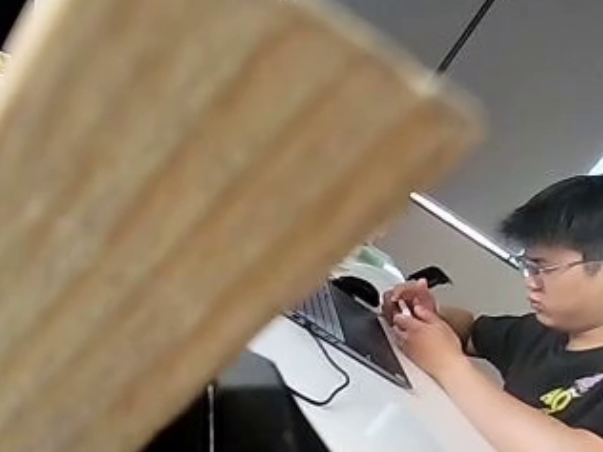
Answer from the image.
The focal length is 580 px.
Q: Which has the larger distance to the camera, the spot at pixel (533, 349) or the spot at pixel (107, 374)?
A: spot at pixel (533, 349)
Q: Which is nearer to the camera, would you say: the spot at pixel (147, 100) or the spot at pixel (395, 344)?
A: spot at pixel (147, 100)
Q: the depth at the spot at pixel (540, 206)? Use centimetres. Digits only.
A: 99.3
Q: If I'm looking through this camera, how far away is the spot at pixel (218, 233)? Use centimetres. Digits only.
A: 5.5
